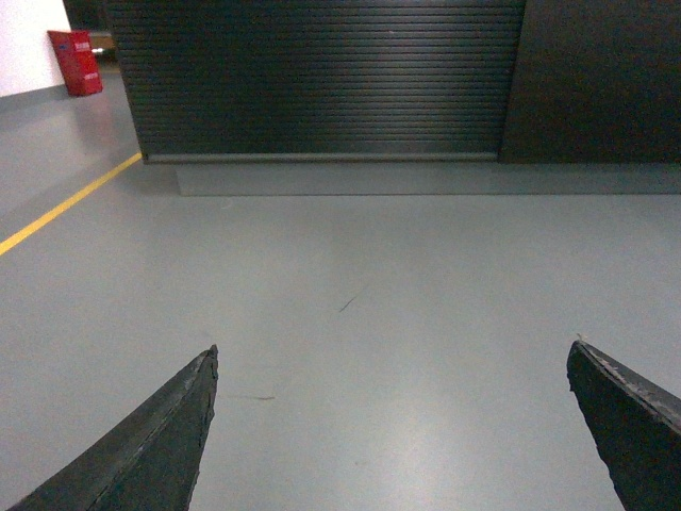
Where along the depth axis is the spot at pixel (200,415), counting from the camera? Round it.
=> It's roughly 9 centimeters from the lens.
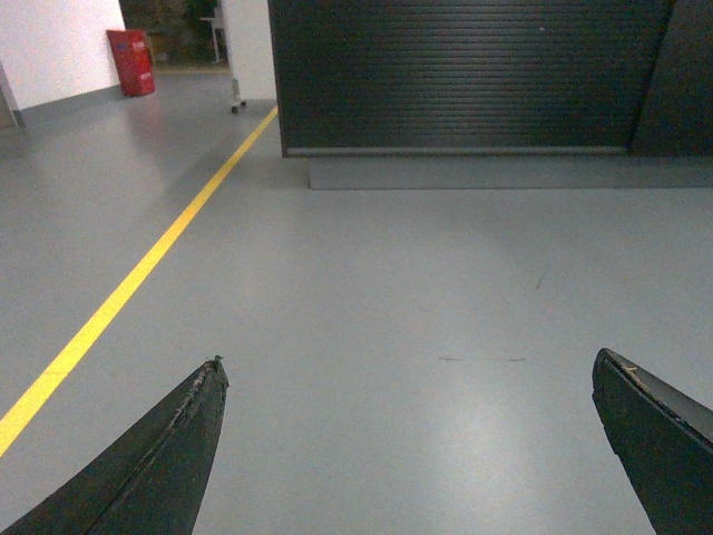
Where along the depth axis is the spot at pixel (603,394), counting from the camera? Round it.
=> It's roughly 9 centimeters from the lens.
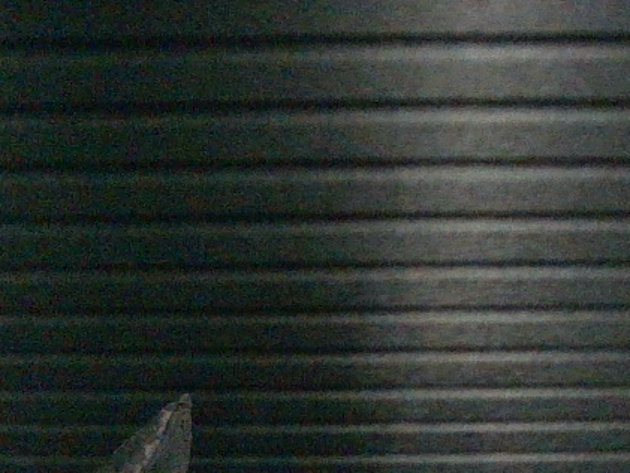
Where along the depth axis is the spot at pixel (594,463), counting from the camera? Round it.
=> It's roughly 31 centimeters from the lens.
